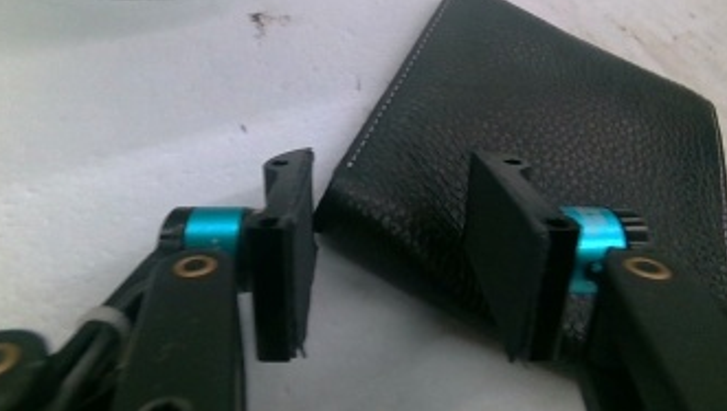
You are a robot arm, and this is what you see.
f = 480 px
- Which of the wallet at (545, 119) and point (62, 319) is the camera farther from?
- That's the wallet at (545, 119).
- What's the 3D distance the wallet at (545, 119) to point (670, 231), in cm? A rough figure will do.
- Straight line: 4 cm.
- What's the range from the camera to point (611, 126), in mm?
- Approximately 137 mm.
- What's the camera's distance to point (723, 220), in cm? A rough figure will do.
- The depth is 12 cm.
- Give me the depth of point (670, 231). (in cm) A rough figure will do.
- About 12 cm from the camera.
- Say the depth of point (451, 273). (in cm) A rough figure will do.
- Point (451, 273) sits about 10 cm away.
